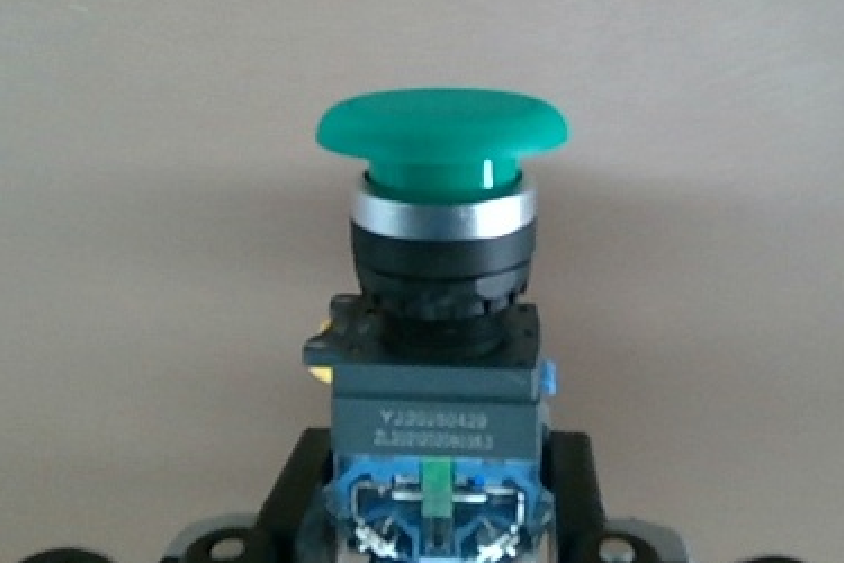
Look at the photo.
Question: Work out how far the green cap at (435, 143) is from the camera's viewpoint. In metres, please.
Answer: 0.129 m.

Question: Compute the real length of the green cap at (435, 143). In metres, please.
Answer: 0.037 m.

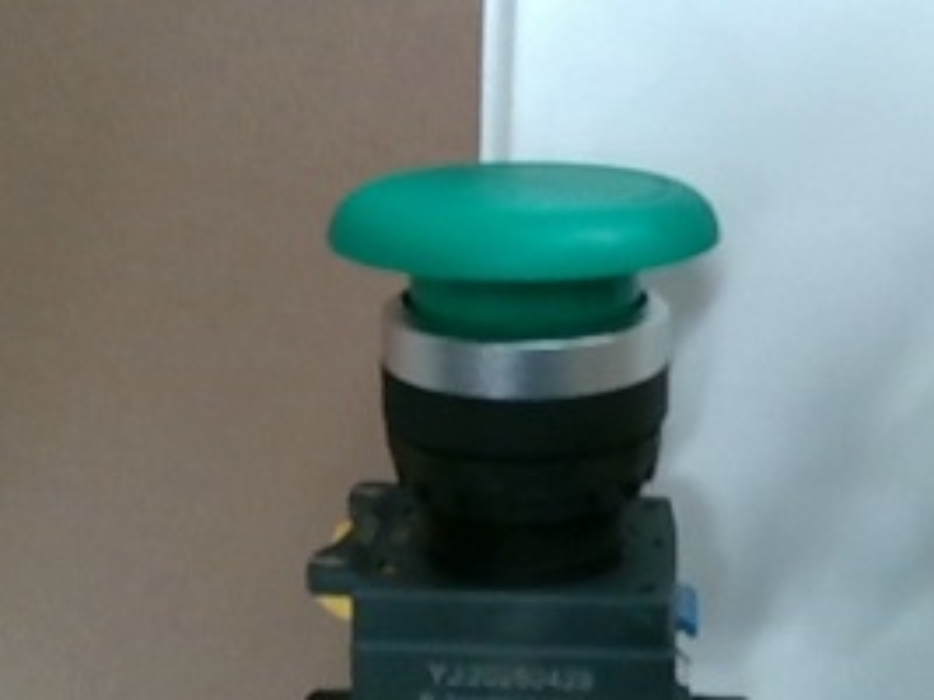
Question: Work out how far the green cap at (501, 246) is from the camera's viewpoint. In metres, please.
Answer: 0.129 m.

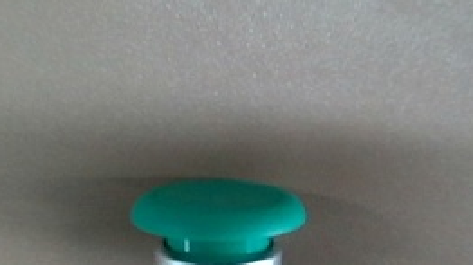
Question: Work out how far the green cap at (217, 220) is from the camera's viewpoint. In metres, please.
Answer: 0.151 m.

